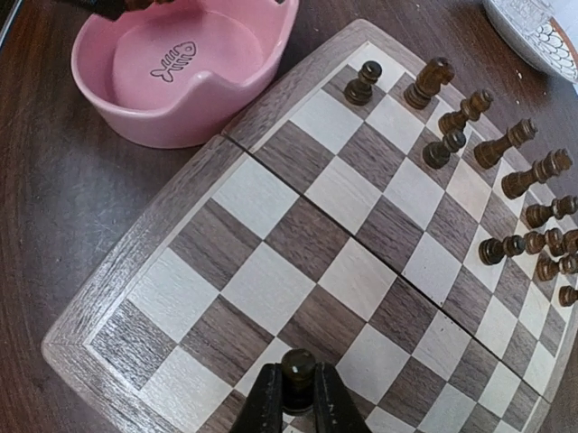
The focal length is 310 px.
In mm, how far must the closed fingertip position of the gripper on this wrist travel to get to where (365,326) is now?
52

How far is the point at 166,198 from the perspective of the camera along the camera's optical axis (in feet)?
0.432

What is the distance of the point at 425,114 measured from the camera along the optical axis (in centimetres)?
17.4

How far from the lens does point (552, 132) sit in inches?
9.68

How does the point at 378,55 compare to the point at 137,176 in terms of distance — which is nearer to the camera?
the point at 137,176

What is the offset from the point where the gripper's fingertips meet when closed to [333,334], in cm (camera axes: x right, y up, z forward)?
(1.6, 0.1, 3.7)

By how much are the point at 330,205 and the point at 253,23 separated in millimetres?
135

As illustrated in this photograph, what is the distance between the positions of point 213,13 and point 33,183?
0.169 meters

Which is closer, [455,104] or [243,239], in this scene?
[243,239]

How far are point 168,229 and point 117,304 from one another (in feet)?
0.136

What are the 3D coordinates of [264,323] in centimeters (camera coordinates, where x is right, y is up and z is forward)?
(-1.3, -4.7, 12.6)

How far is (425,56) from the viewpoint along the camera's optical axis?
0.227m

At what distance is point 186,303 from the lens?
0.401 ft

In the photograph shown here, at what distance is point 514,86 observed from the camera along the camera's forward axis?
24.9 cm

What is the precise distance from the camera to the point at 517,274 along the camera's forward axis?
157 millimetres

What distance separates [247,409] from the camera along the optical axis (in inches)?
2.56

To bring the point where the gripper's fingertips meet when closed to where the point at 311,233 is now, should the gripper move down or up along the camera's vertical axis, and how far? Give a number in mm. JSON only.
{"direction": "up", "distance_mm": 46}

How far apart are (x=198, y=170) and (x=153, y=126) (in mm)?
32

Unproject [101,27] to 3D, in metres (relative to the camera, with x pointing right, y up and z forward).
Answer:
(-0.123, 0.120, 0.145)

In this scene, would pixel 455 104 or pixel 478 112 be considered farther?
pixel 455 104

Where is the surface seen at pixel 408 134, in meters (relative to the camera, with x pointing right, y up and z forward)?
(0.067, 0.046, 0.166)

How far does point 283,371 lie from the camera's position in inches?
3.35

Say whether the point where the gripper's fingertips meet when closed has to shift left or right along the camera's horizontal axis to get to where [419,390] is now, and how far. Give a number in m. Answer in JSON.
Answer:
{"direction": "right", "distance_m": 0.062}

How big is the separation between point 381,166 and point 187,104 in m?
0.101

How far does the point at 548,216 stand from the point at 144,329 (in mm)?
244
